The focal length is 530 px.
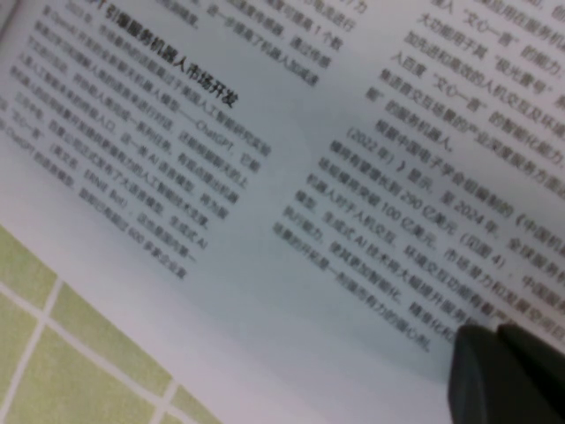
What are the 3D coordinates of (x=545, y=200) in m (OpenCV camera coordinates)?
(0.059, -0.005, 0.120)

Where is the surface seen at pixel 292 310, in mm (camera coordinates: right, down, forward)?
(3, 23, 140)

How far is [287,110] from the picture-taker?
0.451ft

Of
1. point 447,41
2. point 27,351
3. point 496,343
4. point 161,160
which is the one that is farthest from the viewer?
point 27,351

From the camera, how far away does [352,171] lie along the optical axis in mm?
133

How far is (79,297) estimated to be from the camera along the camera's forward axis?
0.536 ft

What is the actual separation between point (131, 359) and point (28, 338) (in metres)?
0.037

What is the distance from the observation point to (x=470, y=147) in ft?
0.409

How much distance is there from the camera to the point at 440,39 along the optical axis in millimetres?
127

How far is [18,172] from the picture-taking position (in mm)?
166

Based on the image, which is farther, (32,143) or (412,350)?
(32,143)

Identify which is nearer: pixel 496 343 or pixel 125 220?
pixel 496 343

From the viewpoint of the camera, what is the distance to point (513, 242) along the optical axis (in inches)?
4.82

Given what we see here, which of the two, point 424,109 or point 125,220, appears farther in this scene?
point 125,220

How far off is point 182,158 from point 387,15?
0.211 ft

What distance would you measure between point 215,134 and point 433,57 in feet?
0.190

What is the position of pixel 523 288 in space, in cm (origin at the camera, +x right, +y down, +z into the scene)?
(5.5, 1.5, 12.2)

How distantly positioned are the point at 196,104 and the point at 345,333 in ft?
0.237

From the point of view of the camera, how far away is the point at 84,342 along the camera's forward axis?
163 mm

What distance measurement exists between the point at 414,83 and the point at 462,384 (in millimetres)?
69

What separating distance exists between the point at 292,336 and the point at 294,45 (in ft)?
0.245

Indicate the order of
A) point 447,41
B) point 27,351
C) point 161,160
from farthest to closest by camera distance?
point 27,351 → point 161,160 → point 447,41

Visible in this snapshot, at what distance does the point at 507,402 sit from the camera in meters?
0.084
